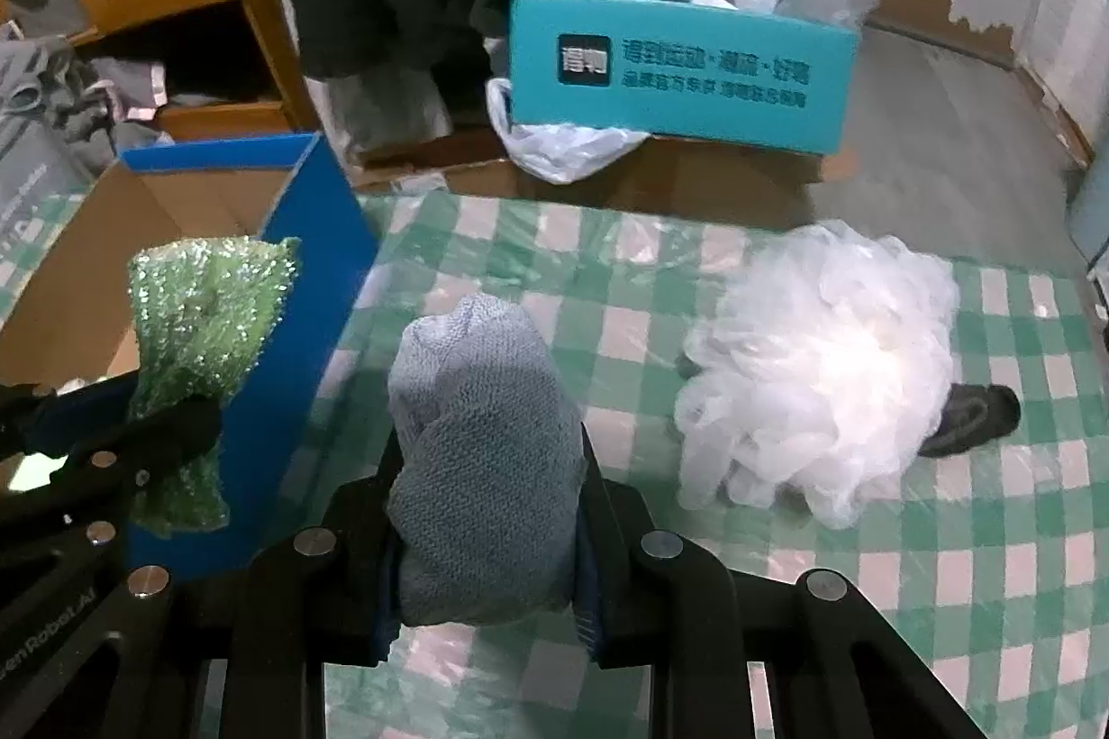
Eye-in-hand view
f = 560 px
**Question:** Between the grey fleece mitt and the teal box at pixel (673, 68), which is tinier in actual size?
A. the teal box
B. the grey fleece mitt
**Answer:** B

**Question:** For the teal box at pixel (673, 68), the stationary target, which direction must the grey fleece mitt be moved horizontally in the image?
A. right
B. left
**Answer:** A

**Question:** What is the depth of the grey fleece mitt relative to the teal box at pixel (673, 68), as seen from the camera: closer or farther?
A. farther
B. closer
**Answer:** B

